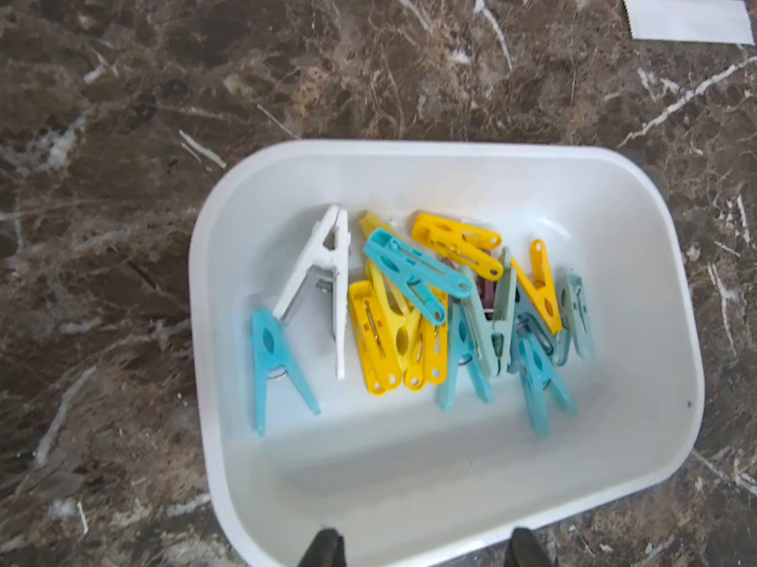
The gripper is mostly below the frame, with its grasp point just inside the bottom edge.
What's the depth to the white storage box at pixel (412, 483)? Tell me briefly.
23.5 cm, roughly.
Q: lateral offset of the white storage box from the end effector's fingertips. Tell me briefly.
Probably 0.5 cm to the left.
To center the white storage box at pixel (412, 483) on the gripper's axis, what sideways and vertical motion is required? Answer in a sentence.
Move 0.5 cm to the left and 9.7 cm down.
